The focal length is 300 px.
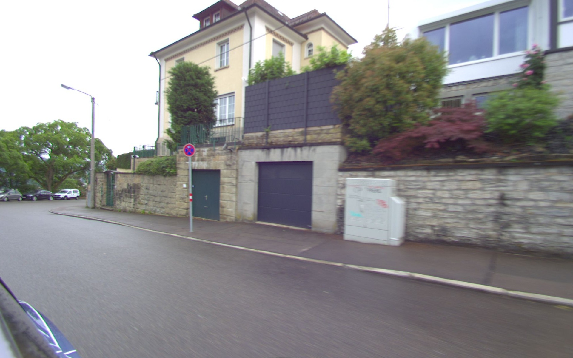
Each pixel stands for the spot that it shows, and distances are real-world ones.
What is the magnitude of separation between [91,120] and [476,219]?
24.1m

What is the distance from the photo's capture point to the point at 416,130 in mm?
7532

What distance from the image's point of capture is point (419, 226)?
292 inches

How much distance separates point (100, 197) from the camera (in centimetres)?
2089

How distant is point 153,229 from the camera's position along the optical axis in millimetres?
11096

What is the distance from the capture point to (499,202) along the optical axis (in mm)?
6458

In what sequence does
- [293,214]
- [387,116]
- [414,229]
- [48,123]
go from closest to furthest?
[414,229] → [387,116] → [293,214] → [48,123]

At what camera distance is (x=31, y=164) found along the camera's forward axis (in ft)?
150

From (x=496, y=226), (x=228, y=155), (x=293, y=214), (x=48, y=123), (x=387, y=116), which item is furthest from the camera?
(x=48, y=123)

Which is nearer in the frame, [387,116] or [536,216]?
[536,216]

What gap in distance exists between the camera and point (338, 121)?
923 centimetres

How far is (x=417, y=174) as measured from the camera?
755 centimetres

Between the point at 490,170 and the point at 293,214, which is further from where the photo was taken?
the point at 293,214

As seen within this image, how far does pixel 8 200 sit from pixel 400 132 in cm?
4939

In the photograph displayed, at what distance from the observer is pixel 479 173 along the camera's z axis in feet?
21.8

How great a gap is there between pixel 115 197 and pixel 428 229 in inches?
717

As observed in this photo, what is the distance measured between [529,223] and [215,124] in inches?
529

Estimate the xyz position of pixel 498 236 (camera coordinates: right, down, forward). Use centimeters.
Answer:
(466, 122, 640)

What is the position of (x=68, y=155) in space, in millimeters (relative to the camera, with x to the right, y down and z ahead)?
(-38482, -3937, 53663)

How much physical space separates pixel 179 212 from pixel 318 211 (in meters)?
7.80

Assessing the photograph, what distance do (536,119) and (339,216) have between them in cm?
508

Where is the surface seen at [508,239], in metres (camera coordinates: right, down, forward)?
(4.78, 1.27, 6.30)

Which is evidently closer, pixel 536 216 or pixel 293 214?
pixel 536 216
